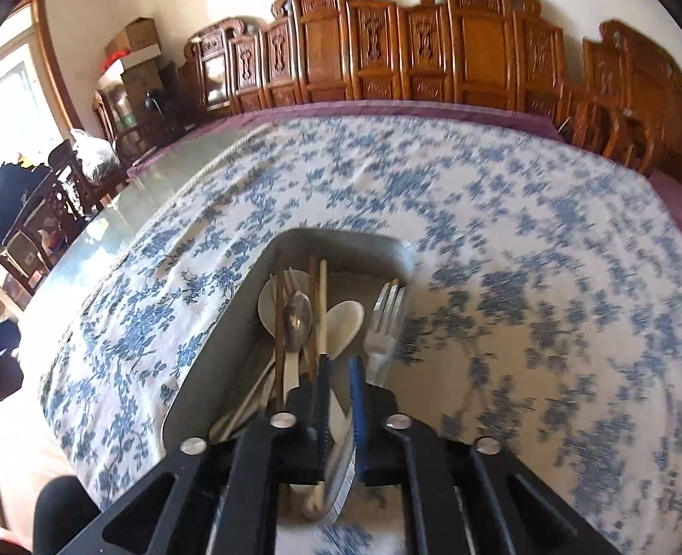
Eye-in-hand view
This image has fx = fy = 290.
* **the surface at (522, 217) distance to camera:** 29cm.
* **the surface at (337, 71) distance to camera:** 108cm.
* **the surface at (417, 410) distance to camera:** 18cm.
* **the surface at (394, 248) distance to camera:** 22cm.
* **the surface at (387, 88) distance to camera:** 105cm.
* **the surface at (463, 90) distance to camera:** 92cm.
* **the surface at (256, 288) distance from lens:** 23cm.
* **the surface at (417, 410) → the surface at (387, 88) length:** 127cm.
